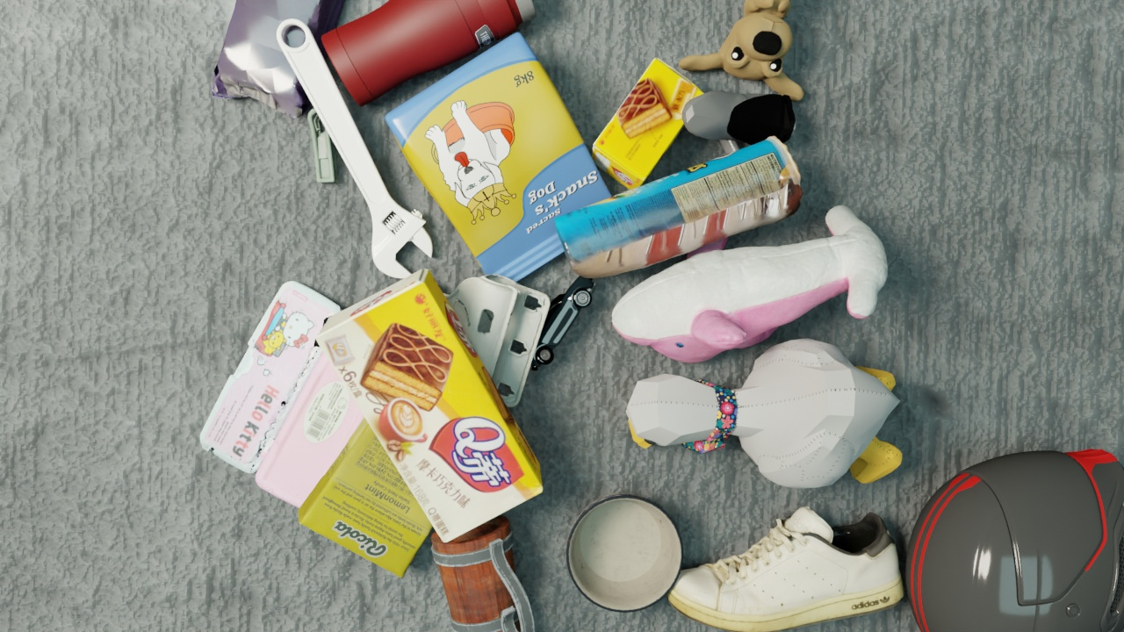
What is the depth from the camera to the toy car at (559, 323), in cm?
82.4
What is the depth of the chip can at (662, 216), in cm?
77.9
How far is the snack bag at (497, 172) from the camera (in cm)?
80.1
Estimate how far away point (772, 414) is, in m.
0.696
